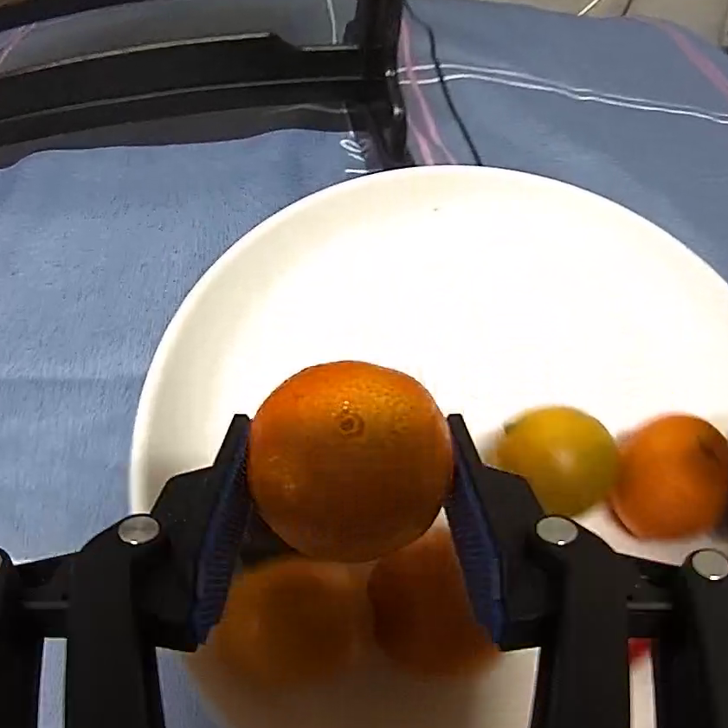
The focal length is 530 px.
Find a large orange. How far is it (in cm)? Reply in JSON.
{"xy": [351, 457], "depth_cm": 9.4}
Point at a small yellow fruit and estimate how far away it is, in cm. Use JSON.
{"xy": [562, 449], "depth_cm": 14.1}
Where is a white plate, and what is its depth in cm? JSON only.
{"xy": [509, 289], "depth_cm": 21.8}
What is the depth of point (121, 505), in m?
0.160
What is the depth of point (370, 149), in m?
0.282
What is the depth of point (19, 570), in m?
0.068
